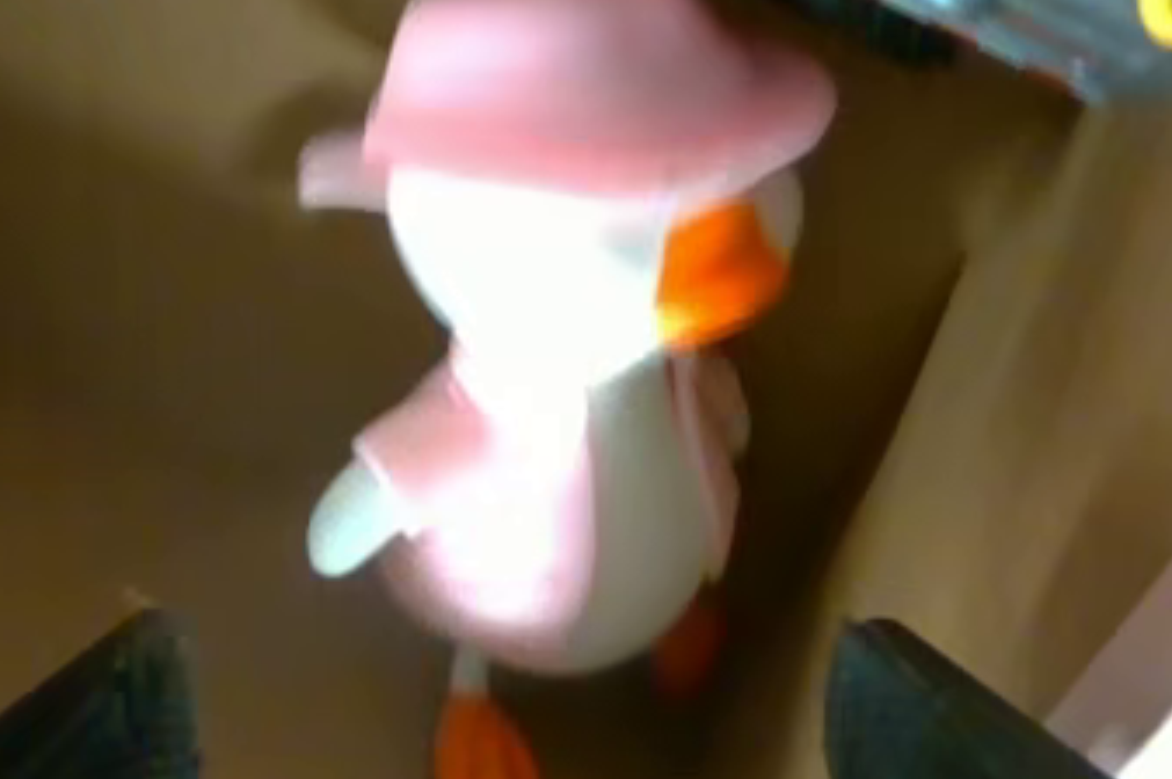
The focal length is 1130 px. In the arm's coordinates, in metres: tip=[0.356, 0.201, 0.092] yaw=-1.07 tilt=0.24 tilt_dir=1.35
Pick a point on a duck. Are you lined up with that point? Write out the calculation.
Duck: pixel (582, 140)
Spot straight below the gripper: (597, 419)
Offset right in the picture ≈ -0.002 m
Offset up in the picture ≈ 0.036 m
Picture right, in the arm's axes = (cos(yaw), sin(yaw)) = (cos(-1.07), sin(-1.07)) = (0.480, -0.877)
Picture up, in the arm's axes = (-sin(yaw), cos(yaw)) = (0.877, 0.480)
Move = offset right × picture right + offset up × picture up = -0.002 × (0.480, -0.877) + 0.036 × (0.877, 0.480) = (0.031, 0.019) m
Target = tip + move = (0.356, 0.201) + (0.031, 0.019) = (0.387, 0.220) m
Length of the move = √(0.031² + 0.019²) = 0.036 m
Lined up (within 0.02 m)? 0.036 ≥ 0.02, so no
